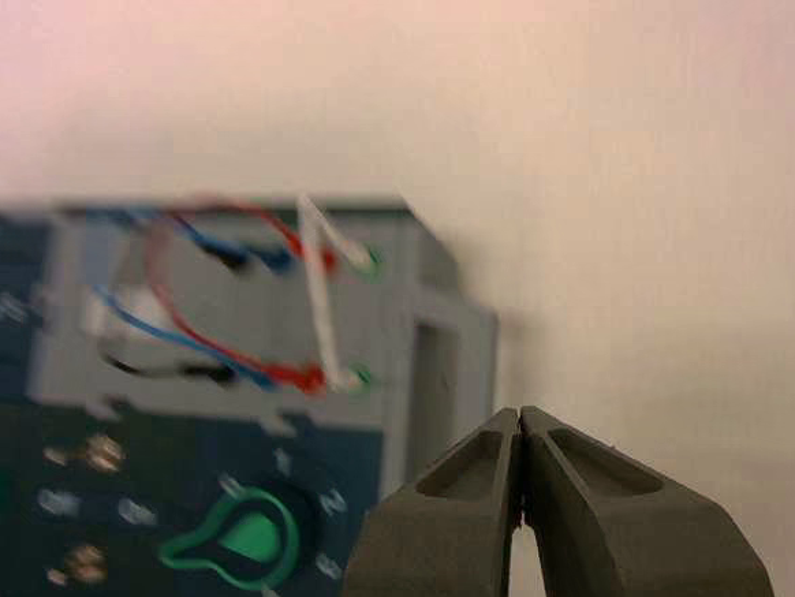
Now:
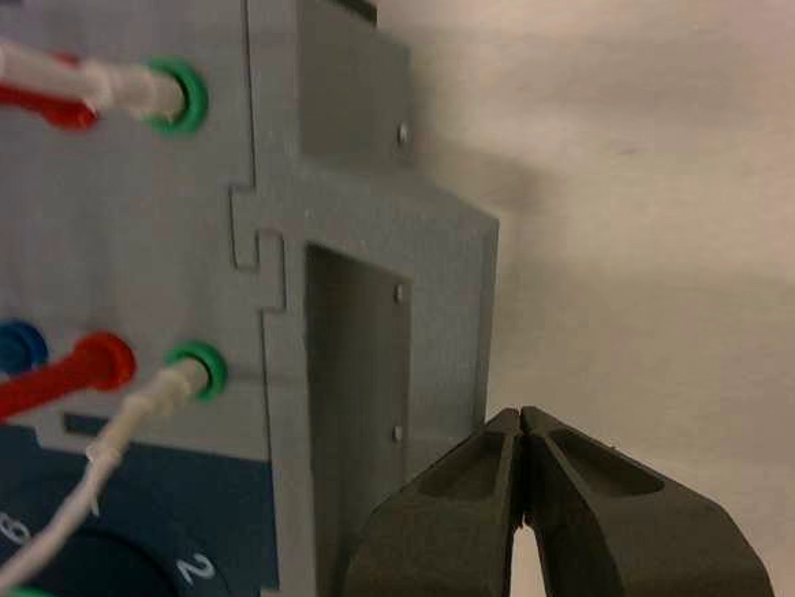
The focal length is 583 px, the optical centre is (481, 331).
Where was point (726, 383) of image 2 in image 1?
[611, 418]
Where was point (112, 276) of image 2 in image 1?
[280, 324]
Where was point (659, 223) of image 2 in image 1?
[561, 324]
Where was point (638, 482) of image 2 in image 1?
on the gripper
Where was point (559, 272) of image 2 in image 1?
[507, 355]
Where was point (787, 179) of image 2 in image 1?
[626, 297]
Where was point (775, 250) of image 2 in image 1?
[626, 336]
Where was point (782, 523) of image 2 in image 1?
hidden
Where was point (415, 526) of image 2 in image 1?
on the gripper
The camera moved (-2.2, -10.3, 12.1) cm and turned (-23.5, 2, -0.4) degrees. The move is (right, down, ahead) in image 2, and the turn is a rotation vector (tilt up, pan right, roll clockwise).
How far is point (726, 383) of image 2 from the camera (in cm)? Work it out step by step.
Same point in image 1: (611, 418)
Lens distortion: small
With the camera's turn undone = (611, 418) rotated by (23.5, -2, 0.4) degrees = (593, 176)
Disparity in y = 176 − 383 = -207 px
Pixels from centre = 176 − 331 = -155 px
Depth = (focal length × move down − pixels from centre × move ahead) ÷ disparity = (583 × (-10.3) − (-155) × 12.1) ÷ (-207) = (-6004.9 − (-1875.5)) ÷ (-207) = -4129.4 ÷ (-207) = 19.9 cm
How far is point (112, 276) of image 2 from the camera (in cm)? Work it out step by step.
Same point in image 1: (280, 324)
Lens distortion: small
With the camera's turn undone = (280, 324) rotated by (23.5, -2, 0.4) degrees = (237, 65)
Disparity in y = 65 − 276 = -211 px
Pixels from centre = 65 − 331 = -266 px
Depth = (focal length × move down − pixels from centre × move ahead) ÷ disparity = (583 × (-10.3) − (-266) × 12.1) ÷ (-211) = (-6004.9 − (-3218.6)) ÷ (-211) = -2786.3 ÷ (-211) = 13.2 cm
